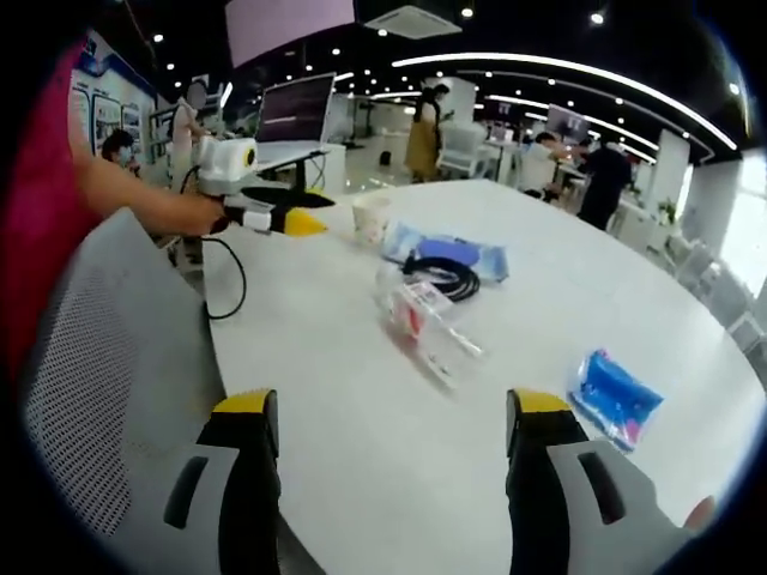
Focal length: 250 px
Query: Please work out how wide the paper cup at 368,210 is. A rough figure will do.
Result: 0.06 metres, roughly.
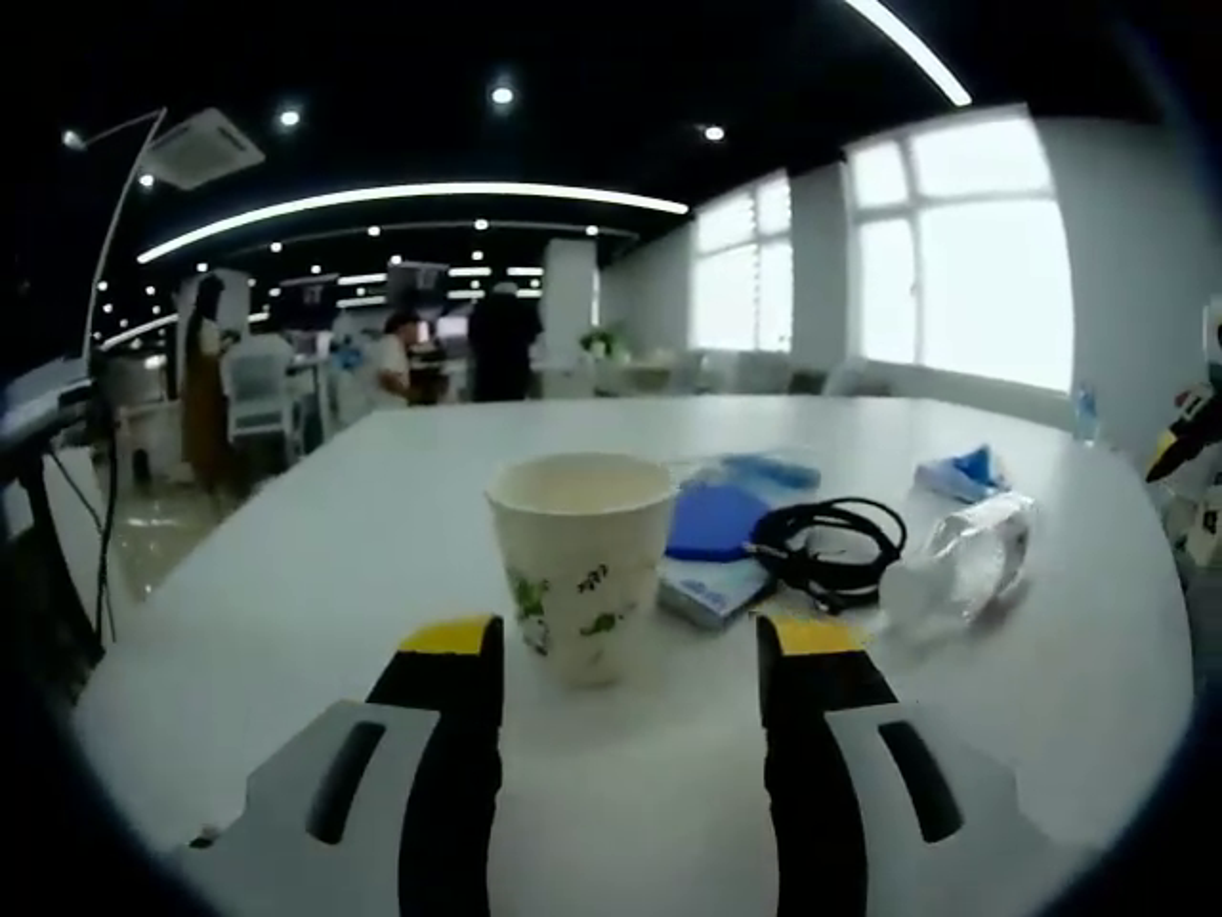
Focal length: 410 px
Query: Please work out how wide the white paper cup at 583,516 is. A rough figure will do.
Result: 0.05 metres, roughly.
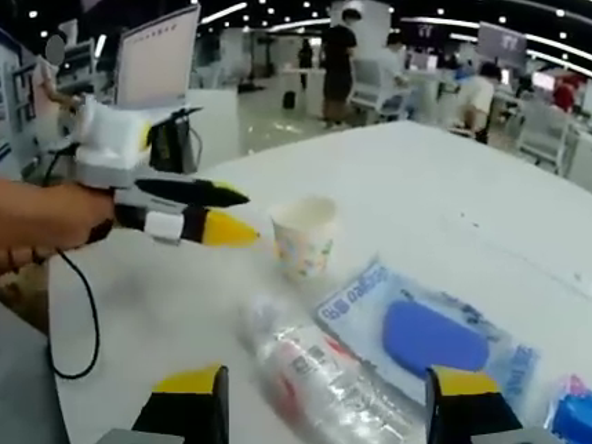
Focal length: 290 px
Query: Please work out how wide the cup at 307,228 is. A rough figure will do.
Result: 0.06 metres, roughly.
